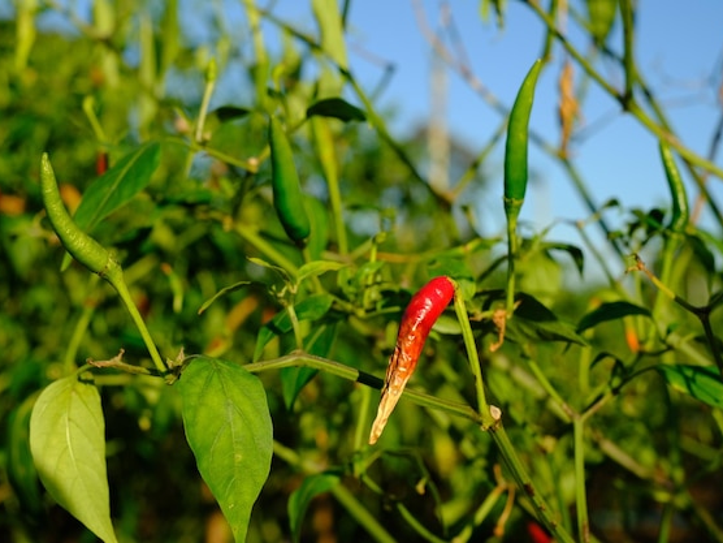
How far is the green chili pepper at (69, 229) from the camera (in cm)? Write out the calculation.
Edge pixels: (41, 156), (119, 276)
Actual size ≈ 5.8 cm
Size in the image = √((119 - 41)² + (276 - 156)²) = 143 px
Focal length ≈ 910 px
Depth = focal length · actual size / size in the image = 910 · 5.8 / 143 = 36.9 cm
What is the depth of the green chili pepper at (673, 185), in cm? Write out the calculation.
Edge pixels: (668, 144), (681, 231)
Actual size ≈ 5.1 cm
Size in the image = √((681 - 668)² + (231 - 144)²) = 88 px
Depth = focal length · actual size / size in the image = 910 · 5.1 / 88 = 52.7 cm
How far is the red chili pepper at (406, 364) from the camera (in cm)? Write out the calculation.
Edge pixels: (454, 282), (369, 442)
Actual size ≈ 7.4 cm
Size in the image = √((454 - 369)² + (442 - 282)²) = 181 px
Depth = focal length · actual size / size in the image = 910 · 7.4 / 181 = 37.2 cm
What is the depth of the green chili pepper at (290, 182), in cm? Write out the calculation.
Edge pixels: (269, 119), (301, 247)
Actual size ≈ 7.0 cm
Size in the image = √((301 - 269)² + (247 - 119)²) = 132 px
Depth = focal length · actual size / size in the image = 910 · 7.0 / 132 = 48.3 cm
